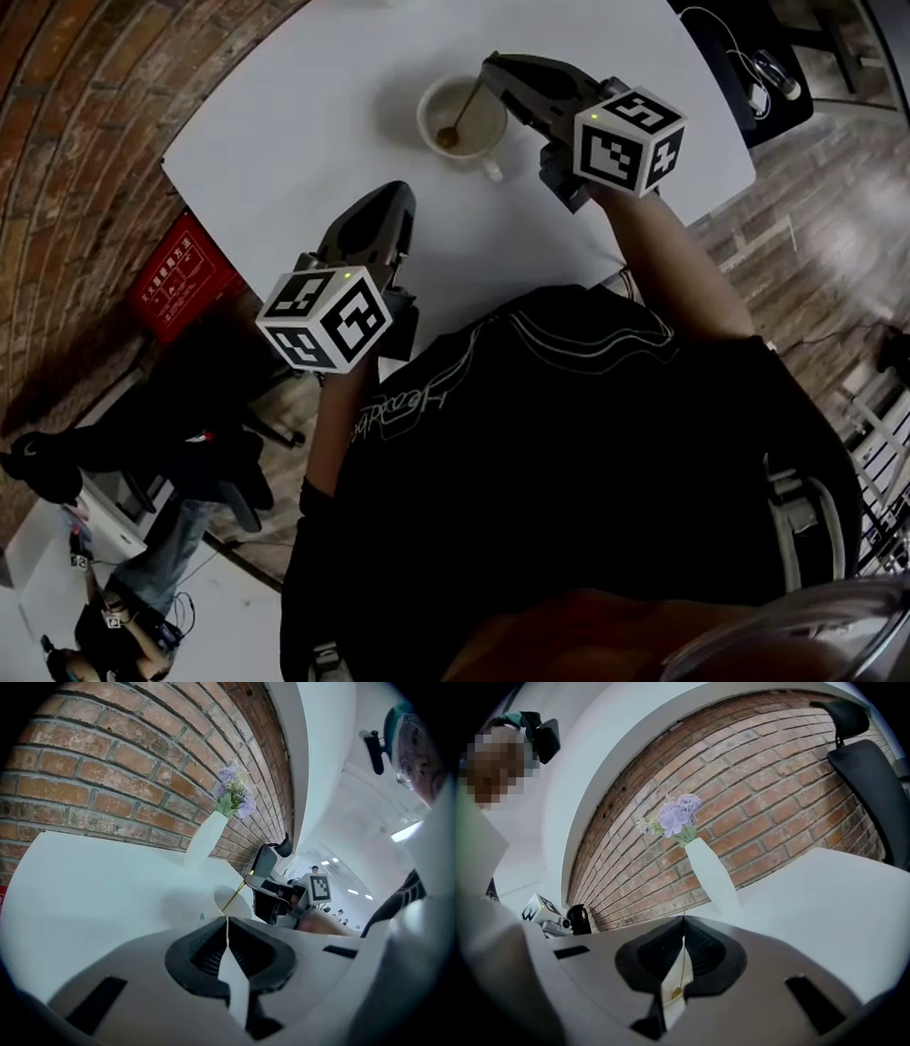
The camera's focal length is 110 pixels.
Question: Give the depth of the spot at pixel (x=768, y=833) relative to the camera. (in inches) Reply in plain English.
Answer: Around 11.2 inches.

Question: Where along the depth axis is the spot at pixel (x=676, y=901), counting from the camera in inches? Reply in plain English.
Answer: Close to 17.9 inches.

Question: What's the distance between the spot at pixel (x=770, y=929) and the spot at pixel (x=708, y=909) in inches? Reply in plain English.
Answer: Looks like 8.9 inches.

